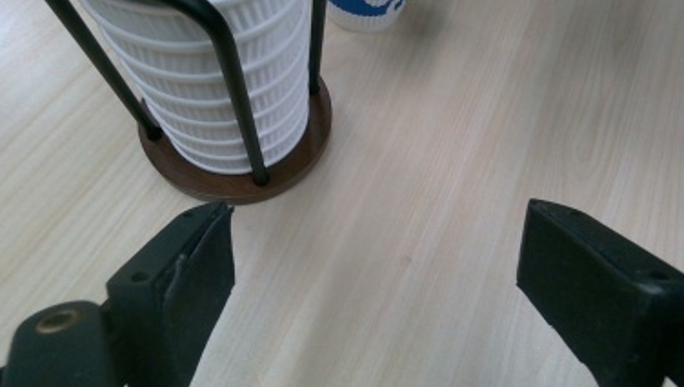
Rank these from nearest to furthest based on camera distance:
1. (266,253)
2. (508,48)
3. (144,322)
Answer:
(144,322)
(266,253)
(508,48)

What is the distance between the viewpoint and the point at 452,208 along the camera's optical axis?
8.85 inches

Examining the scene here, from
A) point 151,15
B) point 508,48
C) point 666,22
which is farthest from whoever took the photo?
point 666,22

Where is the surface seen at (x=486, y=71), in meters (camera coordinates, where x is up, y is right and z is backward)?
(0.083, 0.098, -0.268)

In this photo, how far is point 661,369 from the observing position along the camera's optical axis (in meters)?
0.064

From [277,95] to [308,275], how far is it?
0.091m

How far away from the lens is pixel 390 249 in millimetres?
212

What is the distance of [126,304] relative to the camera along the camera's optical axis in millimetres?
63

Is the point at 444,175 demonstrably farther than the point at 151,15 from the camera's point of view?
Yes

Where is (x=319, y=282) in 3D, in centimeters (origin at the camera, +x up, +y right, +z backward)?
(-4.6, -1.2, -20.1)

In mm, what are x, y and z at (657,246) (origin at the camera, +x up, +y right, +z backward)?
(-31, 183, -228)

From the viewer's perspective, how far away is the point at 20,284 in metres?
0.187

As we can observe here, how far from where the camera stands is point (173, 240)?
7.7 cm

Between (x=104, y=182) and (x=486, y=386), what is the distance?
0.730ft

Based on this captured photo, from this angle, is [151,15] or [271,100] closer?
[151,15]

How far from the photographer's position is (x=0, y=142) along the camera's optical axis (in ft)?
0.700

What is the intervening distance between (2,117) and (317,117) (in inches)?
6.97

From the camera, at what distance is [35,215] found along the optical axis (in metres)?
0.200

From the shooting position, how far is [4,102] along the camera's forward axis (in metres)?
0.223

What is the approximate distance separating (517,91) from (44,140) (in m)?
0.289

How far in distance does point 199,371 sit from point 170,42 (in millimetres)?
142

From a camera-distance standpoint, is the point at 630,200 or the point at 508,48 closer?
the point at 630,200

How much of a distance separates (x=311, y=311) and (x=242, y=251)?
0.047m
